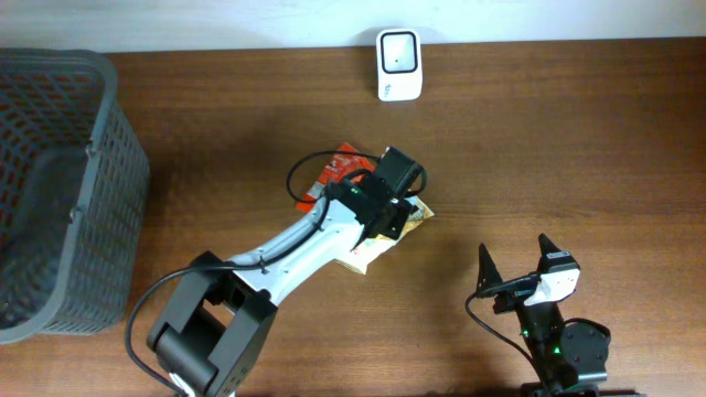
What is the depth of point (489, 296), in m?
0.72
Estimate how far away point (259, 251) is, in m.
0.51
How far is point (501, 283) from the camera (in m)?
0.70
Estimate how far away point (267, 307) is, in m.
0.45
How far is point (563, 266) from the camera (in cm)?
72.9
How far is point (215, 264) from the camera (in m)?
0.47
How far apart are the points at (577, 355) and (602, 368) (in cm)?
3.0
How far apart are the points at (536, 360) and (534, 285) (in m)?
0.10
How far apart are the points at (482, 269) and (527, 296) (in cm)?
8.2
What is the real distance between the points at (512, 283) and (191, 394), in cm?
43.5
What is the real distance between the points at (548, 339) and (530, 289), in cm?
7.4
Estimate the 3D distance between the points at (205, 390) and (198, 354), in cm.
3.4
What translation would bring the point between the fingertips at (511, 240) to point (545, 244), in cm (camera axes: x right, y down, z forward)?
5.0, 0.5, -0.6
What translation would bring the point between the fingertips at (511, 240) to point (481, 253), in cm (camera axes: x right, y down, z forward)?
-4.9, 1.7, -1.2
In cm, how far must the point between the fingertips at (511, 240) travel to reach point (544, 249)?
5.3
